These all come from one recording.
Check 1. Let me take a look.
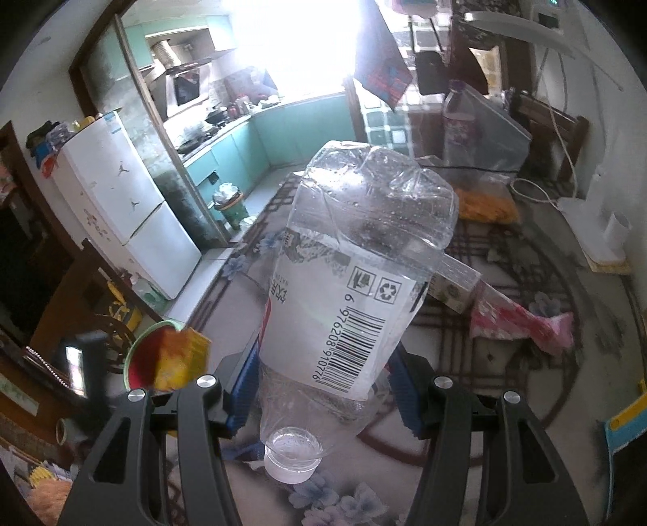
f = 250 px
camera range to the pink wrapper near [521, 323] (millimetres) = 227
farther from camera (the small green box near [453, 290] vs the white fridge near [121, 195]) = white fridge
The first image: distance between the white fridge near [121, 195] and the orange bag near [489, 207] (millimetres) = 1845
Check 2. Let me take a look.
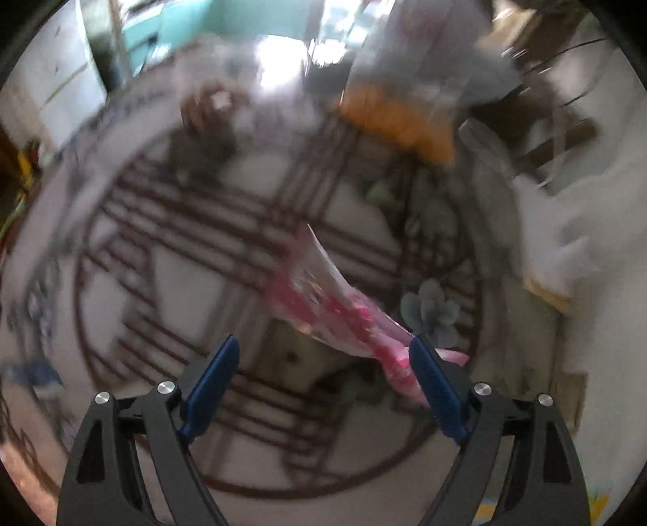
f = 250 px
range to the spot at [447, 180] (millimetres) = 276
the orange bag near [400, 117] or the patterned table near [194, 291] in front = patterned table
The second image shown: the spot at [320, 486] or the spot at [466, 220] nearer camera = spot at [320, 486]
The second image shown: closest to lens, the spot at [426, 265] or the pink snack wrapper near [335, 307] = pink snack wrapper near [335, 307]
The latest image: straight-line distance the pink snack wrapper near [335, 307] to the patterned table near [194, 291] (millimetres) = 113
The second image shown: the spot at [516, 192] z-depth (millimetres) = 302
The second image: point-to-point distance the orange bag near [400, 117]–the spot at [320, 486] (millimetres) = 384
